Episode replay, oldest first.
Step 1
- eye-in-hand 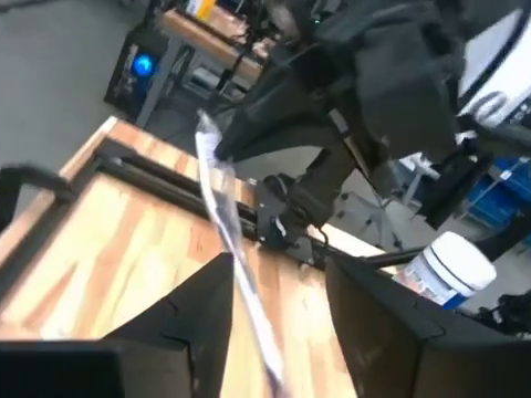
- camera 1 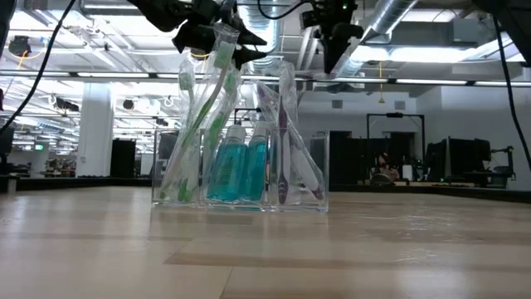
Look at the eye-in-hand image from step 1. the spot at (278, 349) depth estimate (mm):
517
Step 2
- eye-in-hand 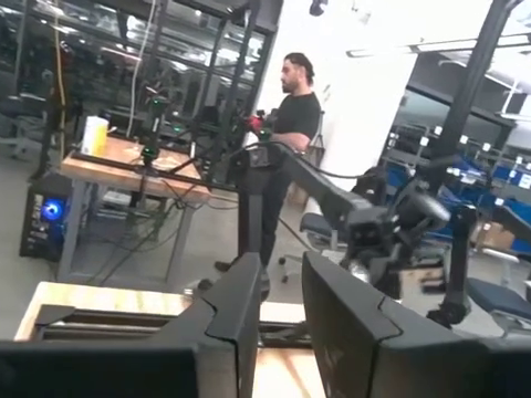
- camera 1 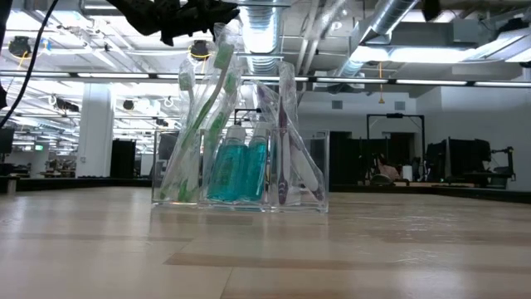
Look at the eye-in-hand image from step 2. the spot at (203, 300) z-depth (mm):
72
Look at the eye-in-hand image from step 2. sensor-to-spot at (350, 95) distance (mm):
4828
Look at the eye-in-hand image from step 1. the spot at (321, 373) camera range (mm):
528
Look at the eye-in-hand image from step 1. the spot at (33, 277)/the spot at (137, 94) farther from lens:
spot at (137, 94)
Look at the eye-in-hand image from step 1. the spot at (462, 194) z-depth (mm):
2556
